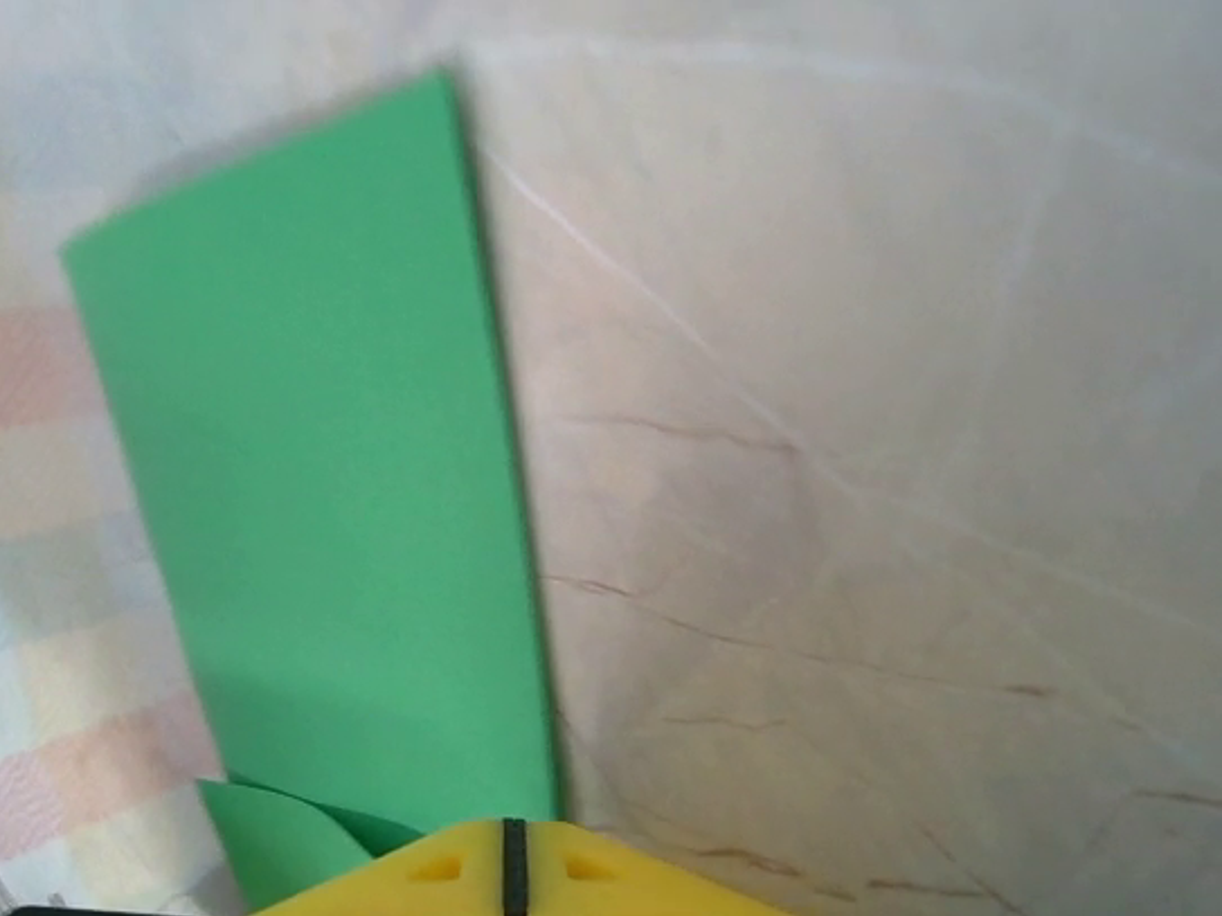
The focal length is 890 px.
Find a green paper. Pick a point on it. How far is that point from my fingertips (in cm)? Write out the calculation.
Where the fingertips would meet: pixel (516, 870), depth ≈ 9.3 cm
Green paper: pixel (291, 313), depth ≈ 11.2 cm
Ahead = object depth - fingertip depth = 11.2 - 9.3 = 1.9 cm
Right of the fingertips ≈ -2.8 cm
Down from the fingertips ≈ -6.3 cm
Straight-line distance = sqrt(ahead^2 + right^2 + down^2) = sqrt(1.9^2 + (-2.8)^2 + (-6.3)^2) = 7.2 cm
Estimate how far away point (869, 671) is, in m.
0.068
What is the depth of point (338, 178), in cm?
9.9
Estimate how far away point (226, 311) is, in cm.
12.2
